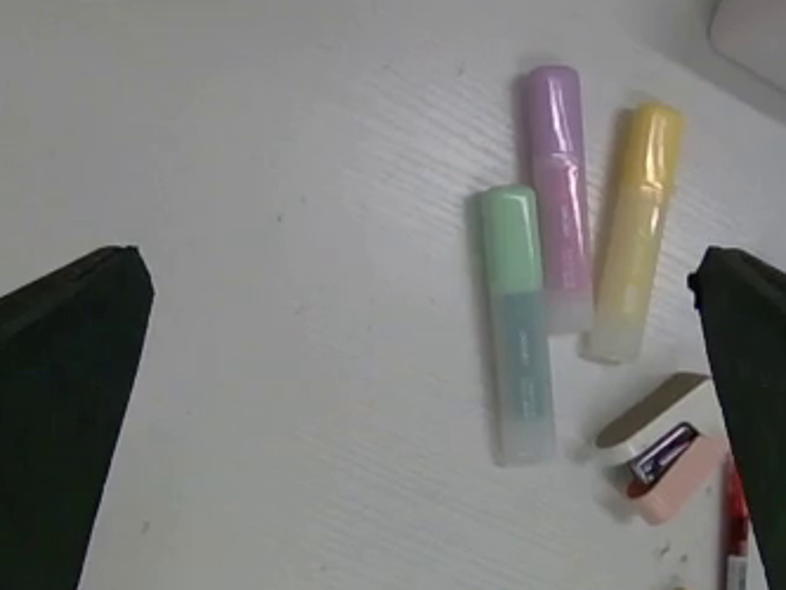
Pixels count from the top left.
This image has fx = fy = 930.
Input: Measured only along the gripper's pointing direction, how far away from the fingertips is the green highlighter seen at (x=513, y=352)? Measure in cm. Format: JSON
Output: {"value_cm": 10.5}
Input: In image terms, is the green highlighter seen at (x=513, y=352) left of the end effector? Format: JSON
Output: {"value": false}
